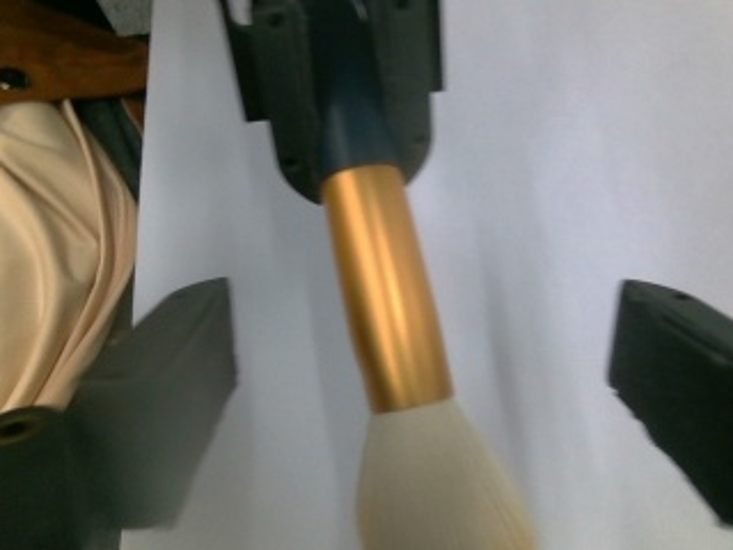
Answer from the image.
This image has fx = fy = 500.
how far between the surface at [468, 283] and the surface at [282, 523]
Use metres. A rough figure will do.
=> 0.10
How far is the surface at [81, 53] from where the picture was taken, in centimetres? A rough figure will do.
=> 28
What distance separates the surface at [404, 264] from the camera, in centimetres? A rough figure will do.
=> 10
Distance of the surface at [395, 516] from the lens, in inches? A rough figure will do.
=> 3
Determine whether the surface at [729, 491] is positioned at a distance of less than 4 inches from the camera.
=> yes
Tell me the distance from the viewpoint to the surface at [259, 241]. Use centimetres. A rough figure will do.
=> 17
